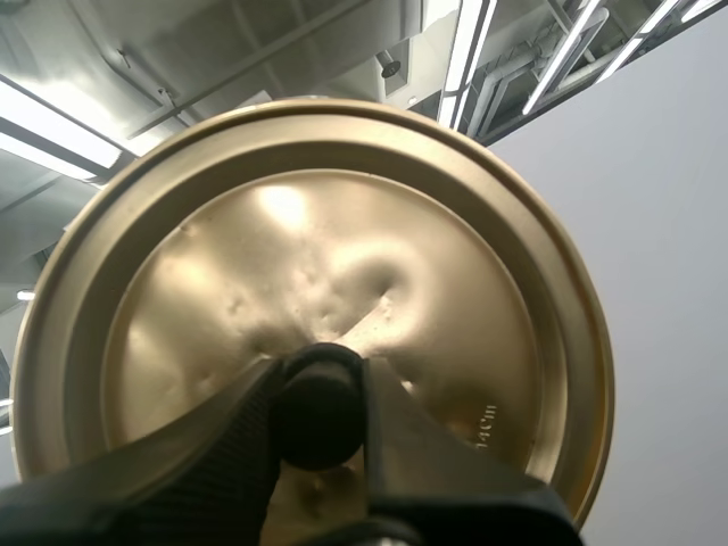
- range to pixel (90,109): 79.6 in
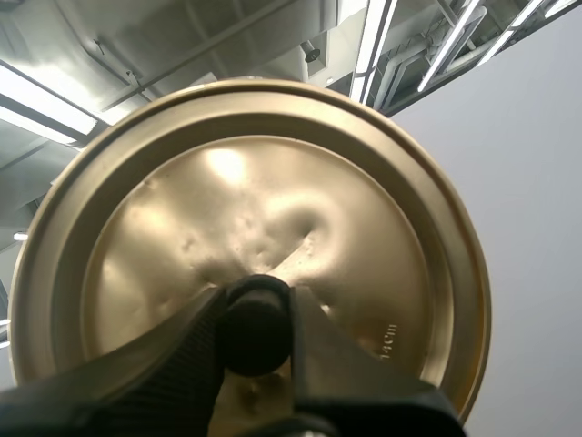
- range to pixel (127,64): 79.6 in
